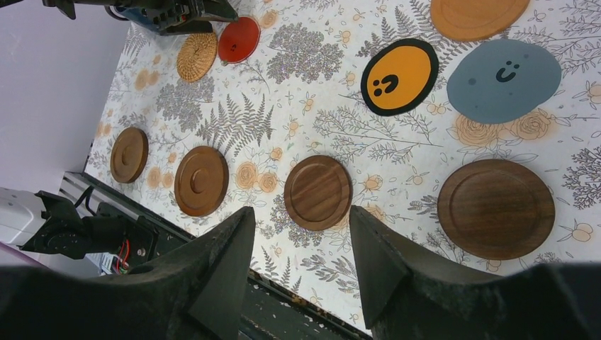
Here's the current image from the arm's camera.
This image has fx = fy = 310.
(1) To remove the grey-blue coaster near (506,77) from the shot by discarding one half, left or right, which half goes?
Solution: right
(2) A vertical line starts at the photo's centre and slides sideways. To reach a side edge without ever crossing the dark wooden coaster near (495,200), which way should it slide, right or left?
Solution: left
